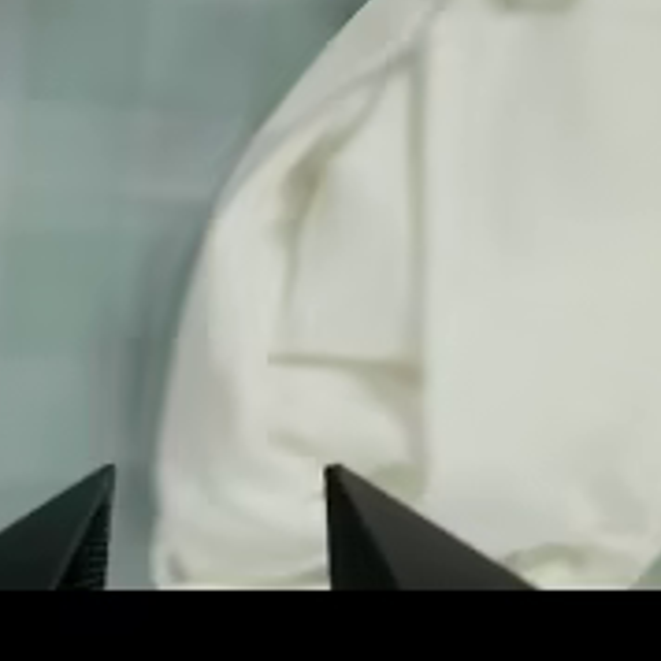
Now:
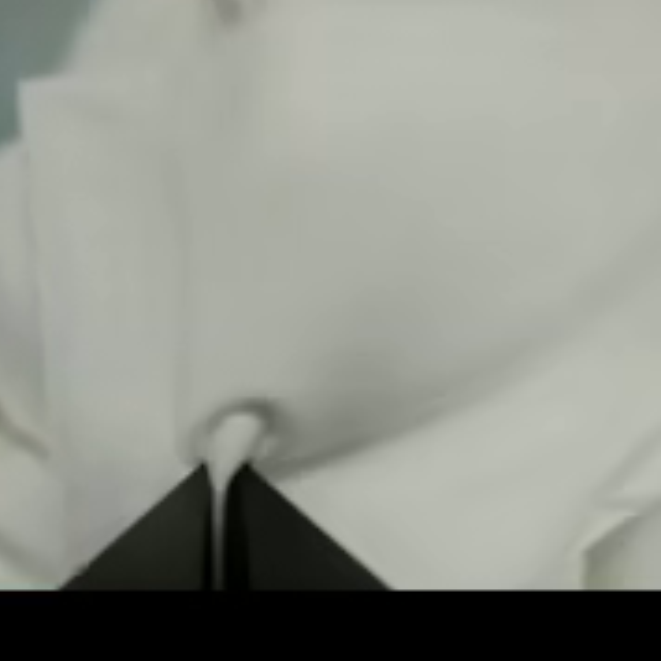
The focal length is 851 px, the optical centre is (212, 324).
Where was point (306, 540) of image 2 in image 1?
on the gripper
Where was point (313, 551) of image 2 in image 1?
on the gripper
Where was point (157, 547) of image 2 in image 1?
on the gripper
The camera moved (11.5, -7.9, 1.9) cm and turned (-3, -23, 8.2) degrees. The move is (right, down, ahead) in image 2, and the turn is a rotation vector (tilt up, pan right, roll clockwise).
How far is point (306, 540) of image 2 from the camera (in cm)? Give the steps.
Match in image 1: it moves with the camera, so can't triangulate
Depth ≈ 15.0 cm
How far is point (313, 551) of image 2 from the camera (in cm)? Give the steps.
Match in image 1: it moves with the camera, so can't triangulate
Depth ≈ 14.5 cm
